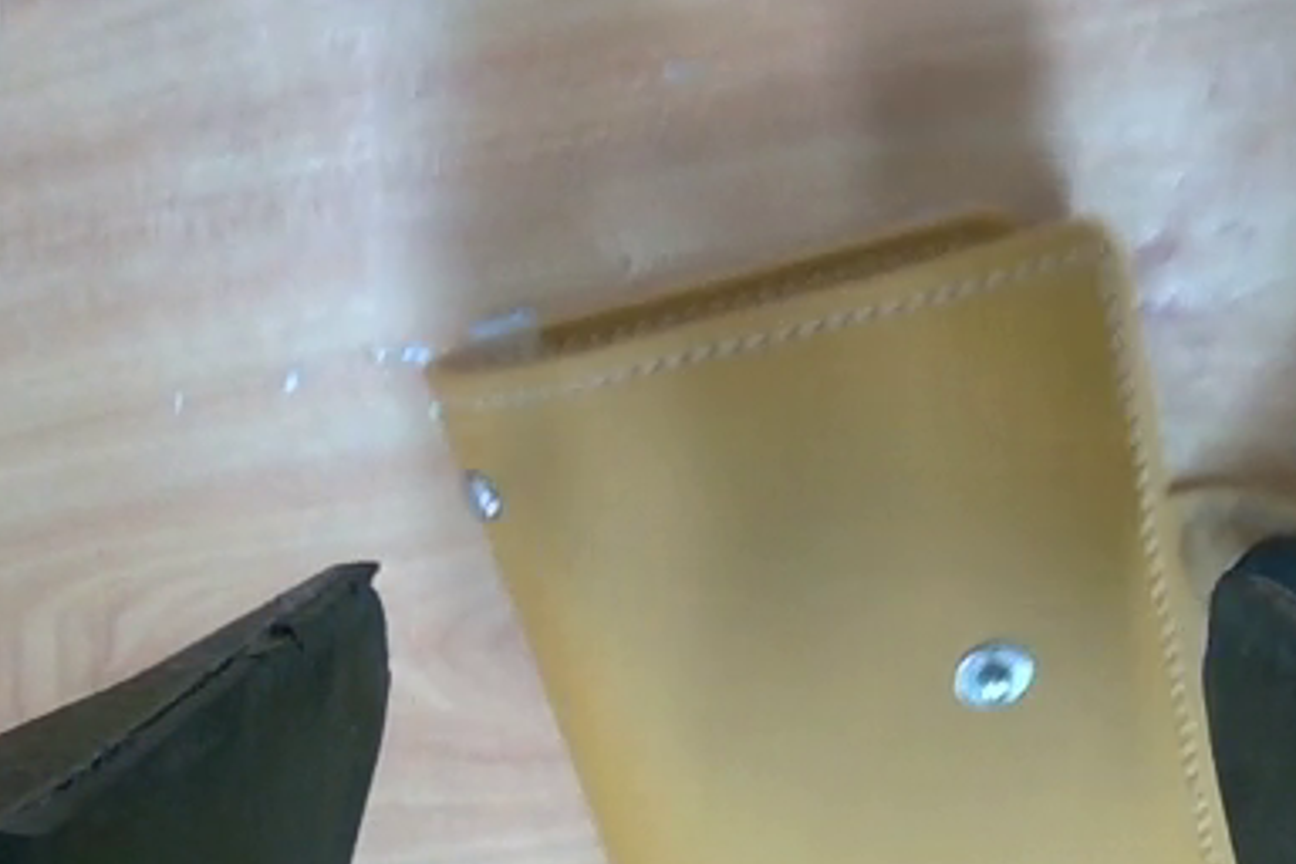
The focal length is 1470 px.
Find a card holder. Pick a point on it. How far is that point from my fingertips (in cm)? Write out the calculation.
Where the fingertips would meet: at (791, 601), depth ≈ 14.9 cm
Card holder: at (815, 467), depth ≈ 16.7 cm
Forward = object depth − fingertip depth = 16.7 − 14.9 = 1.8 cm
Right of the fingertips ≈ 0.2 cm
Down from the fingertips ≈ -1.3 cm
Distance = √(forward² + right² + down²) = √(1.8² + 0.2² + (-1.3)²) = 2.2 cm
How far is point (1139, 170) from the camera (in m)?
0.171
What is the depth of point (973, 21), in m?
0.165
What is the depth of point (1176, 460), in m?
0.185
